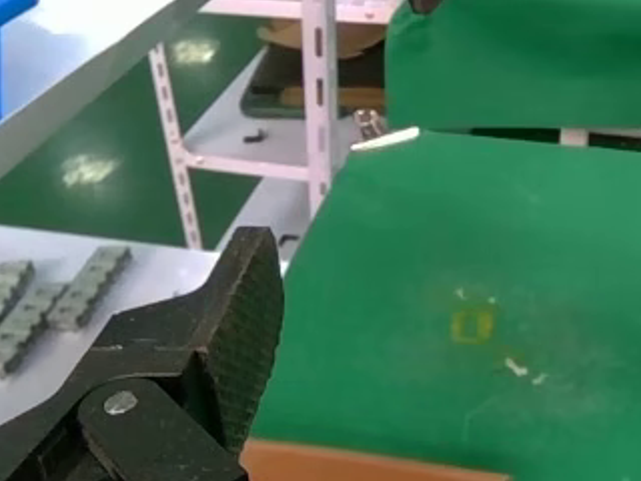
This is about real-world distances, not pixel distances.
Question: Calculate the distance from the spot at pixel 223,399 to the spot at pixel 25,293.
Answer: Approximately 0.834 metres

Question: Depth check: which is nearer the camera, the spot at pixel 107,297 or the spot at pixel 545,123?
Answer: The spot at pixel 107,297

Question: Which lies at the greater depth: the spot at pixel 25,293 or the spot at pixel 475,47?
Answer: The spot at pixel 475,47

Question: How much more distant from the viewpoint is the spot at pixel 585,327 than the spot at pixel 223,399?
Answer: Approximately 0.522 metres

Question: Measure the spot at pixel 545,123 to the spot at pixel 107,297, straight line.
Answer: Approximately 0.742 metres

